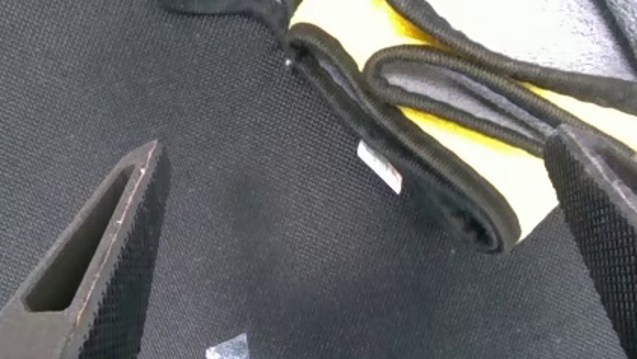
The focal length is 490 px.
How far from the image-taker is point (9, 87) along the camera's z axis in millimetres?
175

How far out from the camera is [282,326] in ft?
0.627

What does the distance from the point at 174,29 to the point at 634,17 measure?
168 mm

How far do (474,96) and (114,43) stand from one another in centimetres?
13.5

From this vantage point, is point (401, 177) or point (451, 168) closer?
point (451, 168)

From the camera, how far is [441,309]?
207 mm

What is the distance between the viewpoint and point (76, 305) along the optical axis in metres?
0.073

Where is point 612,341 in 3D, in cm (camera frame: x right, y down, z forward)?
(13.3, 7.4, 22.6)

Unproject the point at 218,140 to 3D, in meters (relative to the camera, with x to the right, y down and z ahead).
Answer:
(-0.039, -0.015, 0.191)

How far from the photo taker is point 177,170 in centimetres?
18.6

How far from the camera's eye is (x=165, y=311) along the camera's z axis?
18.1cm

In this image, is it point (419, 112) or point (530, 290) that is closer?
point (419, 112)

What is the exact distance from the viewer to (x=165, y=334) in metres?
0.180

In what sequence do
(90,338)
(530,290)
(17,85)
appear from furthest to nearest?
(530,290) > (17,85) > (90,338)

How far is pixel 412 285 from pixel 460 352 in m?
0.036

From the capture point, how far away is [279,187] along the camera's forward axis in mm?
195

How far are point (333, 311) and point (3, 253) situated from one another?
0.127 meters

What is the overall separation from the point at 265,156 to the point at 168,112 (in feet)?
0.135

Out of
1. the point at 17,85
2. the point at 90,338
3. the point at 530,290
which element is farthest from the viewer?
the point at 530,290

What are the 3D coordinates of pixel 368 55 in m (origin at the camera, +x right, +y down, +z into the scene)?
(0.018, -0.045, 0.182)

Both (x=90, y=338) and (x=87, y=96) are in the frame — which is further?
(x=87, y=96)

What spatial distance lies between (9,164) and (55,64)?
0.135ft

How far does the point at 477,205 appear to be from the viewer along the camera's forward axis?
0.179m
